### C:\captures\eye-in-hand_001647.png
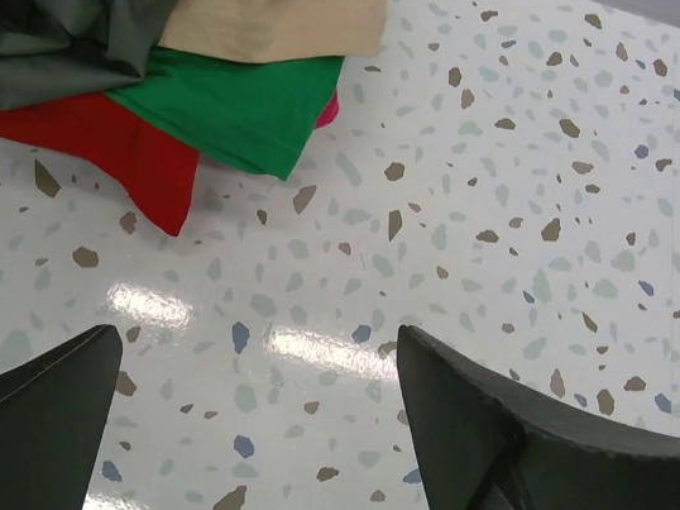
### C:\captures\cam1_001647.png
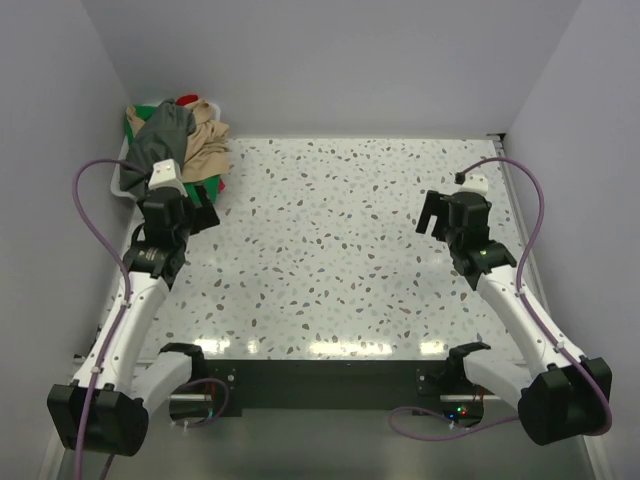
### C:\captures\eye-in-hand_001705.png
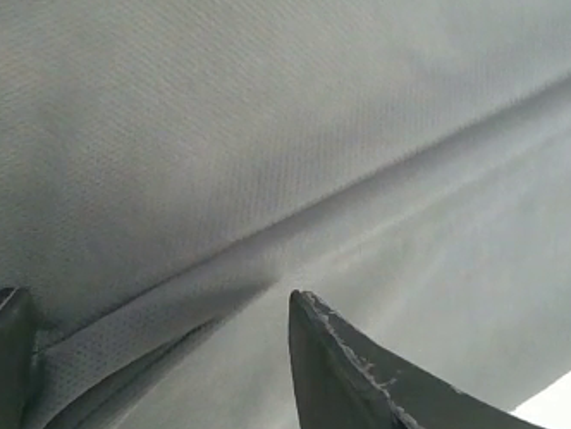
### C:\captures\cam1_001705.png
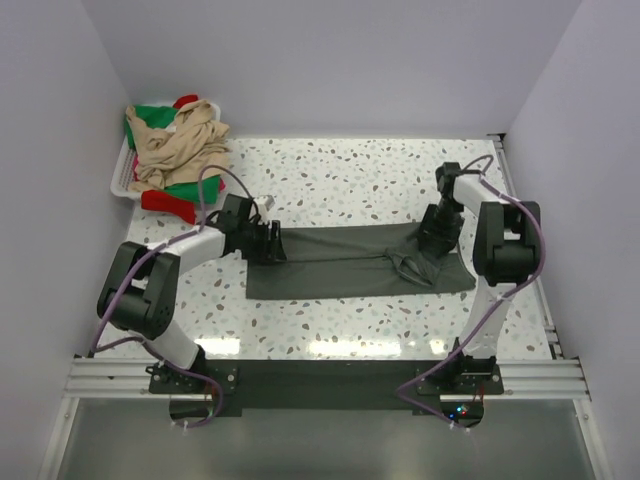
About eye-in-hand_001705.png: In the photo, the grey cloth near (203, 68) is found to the right of the gripper.
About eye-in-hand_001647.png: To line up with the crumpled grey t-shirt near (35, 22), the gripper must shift left.
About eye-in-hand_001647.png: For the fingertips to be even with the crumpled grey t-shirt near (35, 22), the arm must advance 179 mm.
